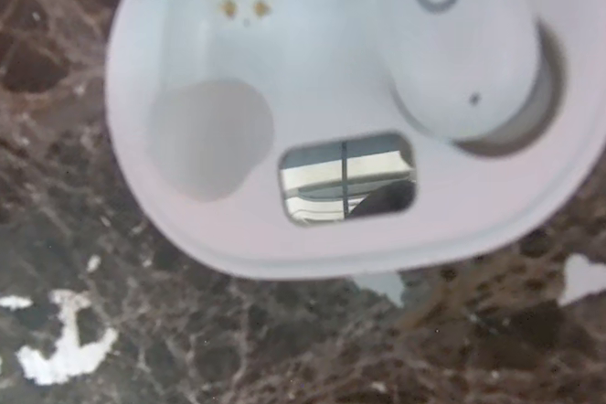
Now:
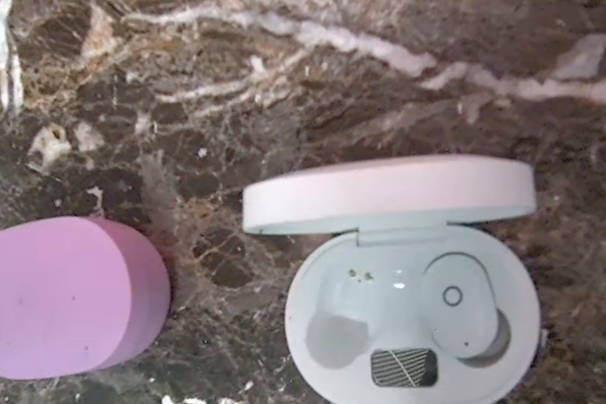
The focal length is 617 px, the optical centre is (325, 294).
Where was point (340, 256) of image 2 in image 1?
out of view
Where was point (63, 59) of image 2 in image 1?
out of view
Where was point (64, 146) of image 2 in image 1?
out of view
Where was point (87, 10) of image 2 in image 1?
out of view
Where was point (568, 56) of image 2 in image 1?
out of view
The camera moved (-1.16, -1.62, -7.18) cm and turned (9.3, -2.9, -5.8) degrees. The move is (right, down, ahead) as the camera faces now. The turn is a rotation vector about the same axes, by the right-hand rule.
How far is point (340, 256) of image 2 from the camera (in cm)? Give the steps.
Match in image 1: out of view, so can't triangulate
Depth ~ 14.8 cm
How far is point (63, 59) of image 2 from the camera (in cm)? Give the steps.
Match in image 1: out of view, so can't triangulate
Depth ~ 19.3 cm
